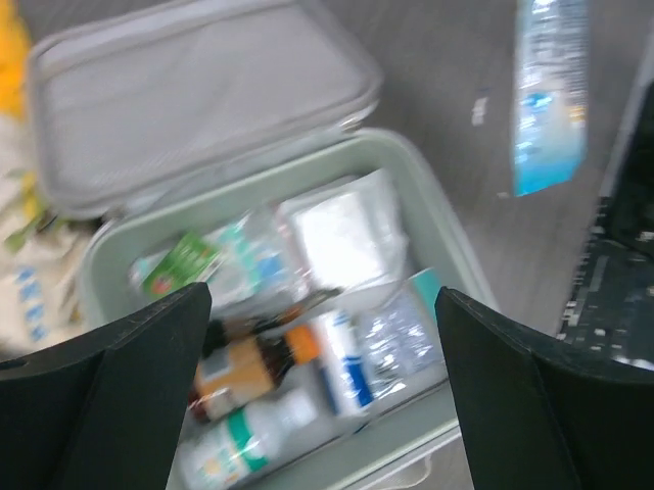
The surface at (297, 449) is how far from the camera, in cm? 33.1 centimetres.
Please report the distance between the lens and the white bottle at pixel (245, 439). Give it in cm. 28.2 centimetres.
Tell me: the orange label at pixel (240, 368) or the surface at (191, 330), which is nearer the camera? The surface at (191, 330).
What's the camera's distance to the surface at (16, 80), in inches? 12.7 inches.
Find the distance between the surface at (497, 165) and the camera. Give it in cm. 40.3 centimetres.
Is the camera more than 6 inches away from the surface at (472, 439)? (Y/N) N.
